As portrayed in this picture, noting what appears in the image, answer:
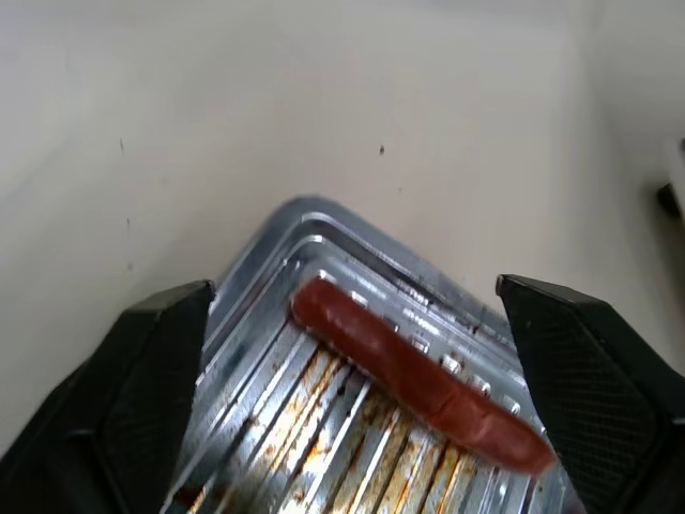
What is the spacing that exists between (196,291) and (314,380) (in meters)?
0.070

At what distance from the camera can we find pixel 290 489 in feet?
0.434

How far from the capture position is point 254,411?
0.449 feet

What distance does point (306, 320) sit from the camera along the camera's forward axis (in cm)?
14.7

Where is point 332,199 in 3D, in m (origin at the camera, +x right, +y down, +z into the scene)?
(-0.002, -0.025, 0.185)

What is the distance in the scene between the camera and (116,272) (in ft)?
0.484

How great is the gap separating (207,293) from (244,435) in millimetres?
59

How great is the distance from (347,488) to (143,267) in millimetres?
104

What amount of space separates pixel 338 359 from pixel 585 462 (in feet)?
0.307

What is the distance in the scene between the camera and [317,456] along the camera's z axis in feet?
0.455

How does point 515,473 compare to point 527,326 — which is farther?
point 515,473

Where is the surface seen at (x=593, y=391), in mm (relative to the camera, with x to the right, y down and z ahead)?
(40, 21, 65)

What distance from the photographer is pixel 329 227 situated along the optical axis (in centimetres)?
16.4

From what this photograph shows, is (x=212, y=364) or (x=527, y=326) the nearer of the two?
(x=527, y=326)

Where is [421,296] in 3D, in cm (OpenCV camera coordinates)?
(3.4, 1.6, 17.0)

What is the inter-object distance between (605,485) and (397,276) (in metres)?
0.110

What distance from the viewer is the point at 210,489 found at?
4.89 inches

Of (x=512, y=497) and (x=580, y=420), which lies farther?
(x=512, y=497)

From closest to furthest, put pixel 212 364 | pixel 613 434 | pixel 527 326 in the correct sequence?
pixel 613 434, pixel 527 326, pixel 212 364

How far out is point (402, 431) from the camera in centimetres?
15.1

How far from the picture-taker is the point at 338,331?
0.475 feet

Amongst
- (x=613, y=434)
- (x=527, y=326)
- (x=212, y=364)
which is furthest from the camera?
(x=212, y=364)
